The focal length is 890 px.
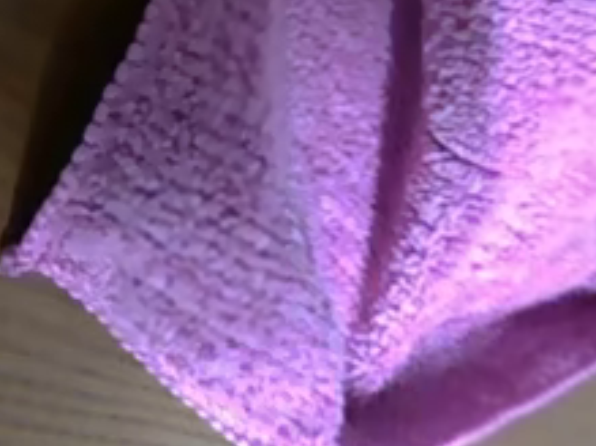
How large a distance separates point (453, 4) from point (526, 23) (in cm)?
1.4

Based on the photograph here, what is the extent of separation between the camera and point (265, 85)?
128mm

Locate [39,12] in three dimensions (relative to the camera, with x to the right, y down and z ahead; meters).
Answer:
(-0.034, -0.028, 0.114)

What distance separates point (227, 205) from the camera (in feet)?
0.417

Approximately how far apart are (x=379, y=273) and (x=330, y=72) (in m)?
0.038

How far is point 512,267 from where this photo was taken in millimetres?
184

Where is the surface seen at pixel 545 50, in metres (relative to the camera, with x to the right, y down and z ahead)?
(0.044, -0.031, 0.154)

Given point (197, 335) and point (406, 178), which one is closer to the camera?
point (197, 335)

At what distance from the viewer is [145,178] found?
4.79 inches

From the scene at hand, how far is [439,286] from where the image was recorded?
0.552 ft

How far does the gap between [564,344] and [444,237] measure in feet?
0.210

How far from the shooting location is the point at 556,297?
8.31 inches

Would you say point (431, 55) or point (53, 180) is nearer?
point (53, 180)

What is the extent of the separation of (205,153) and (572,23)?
7.4 centimetres

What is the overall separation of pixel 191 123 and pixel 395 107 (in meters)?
0.048

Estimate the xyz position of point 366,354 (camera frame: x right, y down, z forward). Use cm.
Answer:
(1.3, 2.4, 17.0)

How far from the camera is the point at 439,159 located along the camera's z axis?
0.156m

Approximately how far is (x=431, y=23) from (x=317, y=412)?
6.8 cm

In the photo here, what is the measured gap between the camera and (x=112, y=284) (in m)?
0.126

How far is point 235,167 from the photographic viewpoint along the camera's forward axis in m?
0.126
